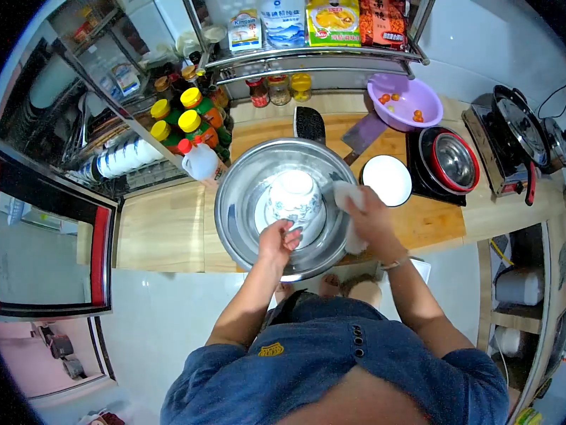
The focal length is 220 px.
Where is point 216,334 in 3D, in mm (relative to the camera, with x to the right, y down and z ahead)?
(-122, 215, 331)

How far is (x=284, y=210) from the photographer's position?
1.608ft

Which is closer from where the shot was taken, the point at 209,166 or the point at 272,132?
the point at 209,166

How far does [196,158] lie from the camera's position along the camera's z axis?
0.489 meters

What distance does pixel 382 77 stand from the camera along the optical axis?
23.65 inches

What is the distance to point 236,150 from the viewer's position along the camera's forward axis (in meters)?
0.650

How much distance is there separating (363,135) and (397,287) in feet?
1.543

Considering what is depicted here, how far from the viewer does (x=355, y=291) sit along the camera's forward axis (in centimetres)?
104.3

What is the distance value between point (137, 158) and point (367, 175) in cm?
64.5

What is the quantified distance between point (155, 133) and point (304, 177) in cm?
39.4

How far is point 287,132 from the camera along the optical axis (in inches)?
24.77

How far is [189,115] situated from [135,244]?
17.50 inches

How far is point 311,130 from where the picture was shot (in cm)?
61.8

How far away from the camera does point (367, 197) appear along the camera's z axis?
13.51 inches

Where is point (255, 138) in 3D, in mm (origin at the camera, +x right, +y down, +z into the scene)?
(-88, -227, 645)

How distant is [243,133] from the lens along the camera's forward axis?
2.210 ft

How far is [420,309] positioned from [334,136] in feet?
1.655

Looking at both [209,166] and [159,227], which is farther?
[159,227]

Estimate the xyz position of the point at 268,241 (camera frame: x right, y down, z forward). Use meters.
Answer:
(-0.028, 0.054, 0.401)

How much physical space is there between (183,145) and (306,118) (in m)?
0.391

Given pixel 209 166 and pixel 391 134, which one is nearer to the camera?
pixel 209 166
